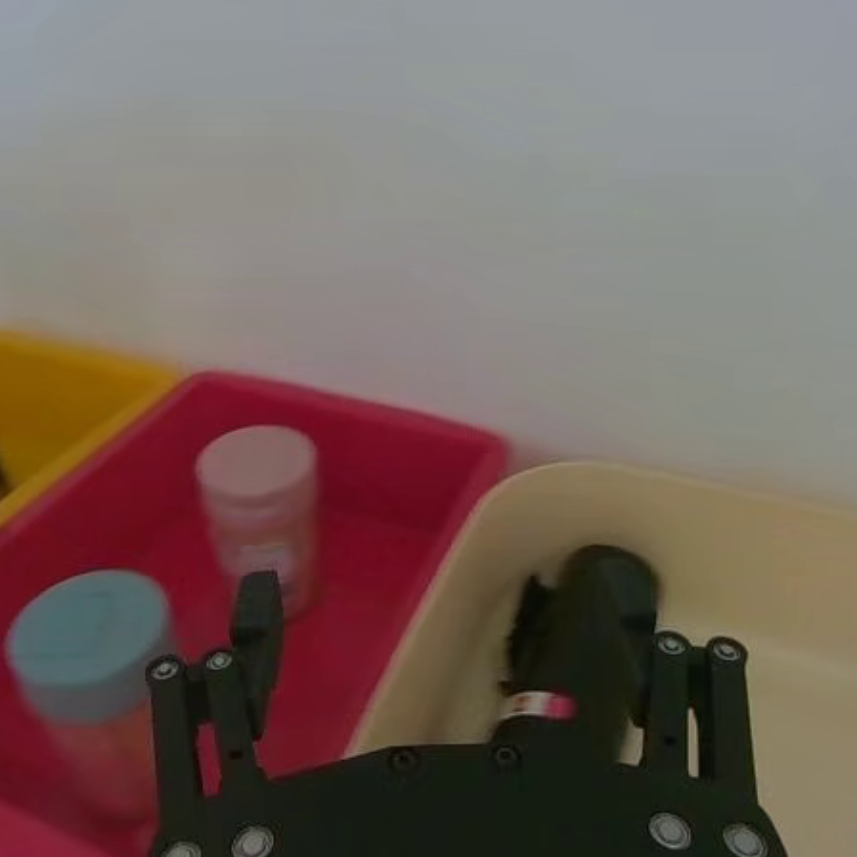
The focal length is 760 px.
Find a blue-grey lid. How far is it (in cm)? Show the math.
Pixel: (85, 641)
Opposite edges: (70, 580), (116, 717)
Size in the image = √((116 - 70)² + (717 - 580)²) = 145 px
True size ≈ 5.0 cm
Distance from the camera = focal length × true size / size in the image = 760 × 5.0 / 145 = 26.2 cm
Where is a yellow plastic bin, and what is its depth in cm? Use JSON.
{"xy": [50, 398], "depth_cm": 44.4}
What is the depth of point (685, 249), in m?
0.300
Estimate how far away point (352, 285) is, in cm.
36.9
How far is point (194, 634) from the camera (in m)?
0.346
